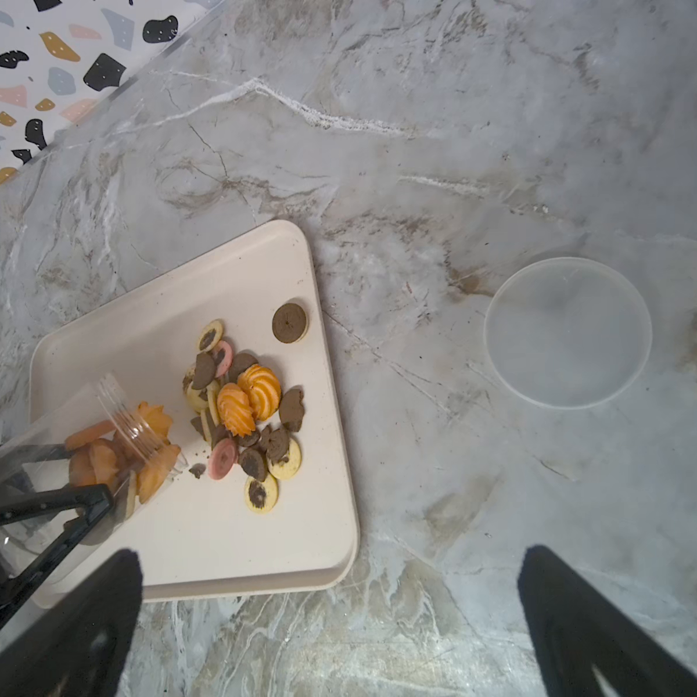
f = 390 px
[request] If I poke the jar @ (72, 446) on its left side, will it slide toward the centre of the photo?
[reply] Yes.
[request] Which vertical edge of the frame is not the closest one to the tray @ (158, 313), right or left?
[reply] Right.
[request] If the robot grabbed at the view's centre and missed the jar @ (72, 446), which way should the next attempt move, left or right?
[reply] Left.
